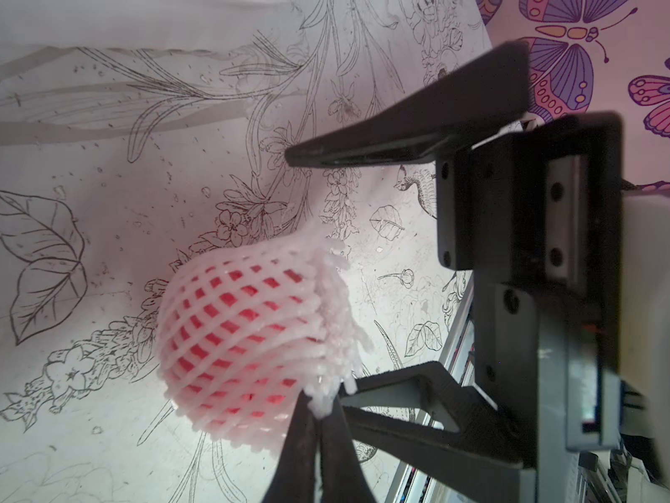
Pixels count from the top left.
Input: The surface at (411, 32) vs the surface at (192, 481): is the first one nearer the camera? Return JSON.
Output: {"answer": false}
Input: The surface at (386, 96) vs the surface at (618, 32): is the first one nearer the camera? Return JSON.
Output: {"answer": true}
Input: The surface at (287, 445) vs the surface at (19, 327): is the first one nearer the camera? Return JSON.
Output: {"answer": true}
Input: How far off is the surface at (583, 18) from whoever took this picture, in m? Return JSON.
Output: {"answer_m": 0.418}
